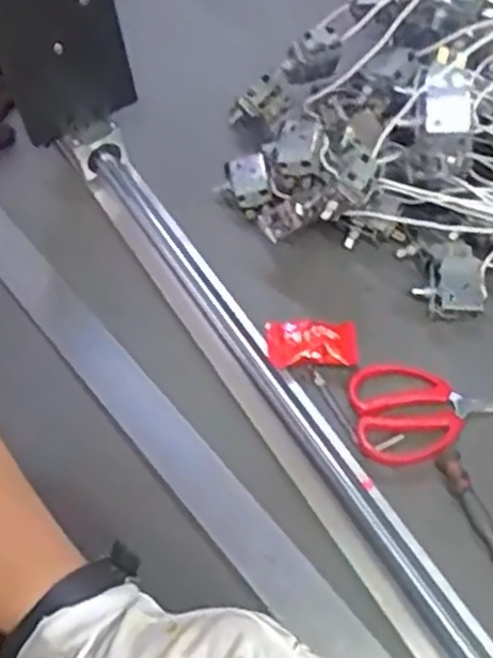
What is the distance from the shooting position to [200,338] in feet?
2.014

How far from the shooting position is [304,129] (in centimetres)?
64.1

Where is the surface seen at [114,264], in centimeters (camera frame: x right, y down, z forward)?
(-10.9, -5.4, 66.6)

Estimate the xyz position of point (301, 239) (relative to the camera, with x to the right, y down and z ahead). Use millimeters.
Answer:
(46, -75, 667)

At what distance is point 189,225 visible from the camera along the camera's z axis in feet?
2.259

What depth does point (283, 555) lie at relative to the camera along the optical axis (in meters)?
0.520

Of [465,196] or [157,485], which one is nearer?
[157,485]

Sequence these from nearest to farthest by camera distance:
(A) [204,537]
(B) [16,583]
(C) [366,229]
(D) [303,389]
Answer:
(B) [16,583] → (A) [204,537] → (D) [303,389] → (C) [366,229]

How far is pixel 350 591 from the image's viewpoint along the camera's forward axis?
50.3 cm

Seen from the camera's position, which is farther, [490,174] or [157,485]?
[490,174]

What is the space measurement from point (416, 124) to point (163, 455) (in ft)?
0.974

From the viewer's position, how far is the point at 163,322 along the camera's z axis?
628 millimetres

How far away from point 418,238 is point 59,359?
298mm

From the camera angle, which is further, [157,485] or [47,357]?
[47,357]

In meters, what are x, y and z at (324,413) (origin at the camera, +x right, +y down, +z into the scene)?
(0.056, 0.061, 0.574)

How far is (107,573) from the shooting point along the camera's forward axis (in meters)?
0.366

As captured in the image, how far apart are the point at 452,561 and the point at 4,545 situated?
281 millimetres

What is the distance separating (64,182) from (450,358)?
0.374 metres

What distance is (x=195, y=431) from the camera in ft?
1.880

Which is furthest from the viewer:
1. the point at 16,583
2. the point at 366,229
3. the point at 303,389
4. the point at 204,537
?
the point at 366,229

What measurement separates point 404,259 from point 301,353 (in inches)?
5.01

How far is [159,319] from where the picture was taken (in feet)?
2.066
